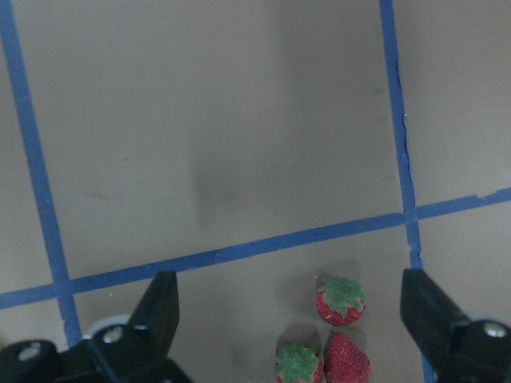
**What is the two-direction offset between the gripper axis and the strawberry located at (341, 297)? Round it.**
right: 4 cm; down: 5 cm

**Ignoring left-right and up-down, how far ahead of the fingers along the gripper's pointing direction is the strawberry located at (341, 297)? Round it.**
roughly 7 cm

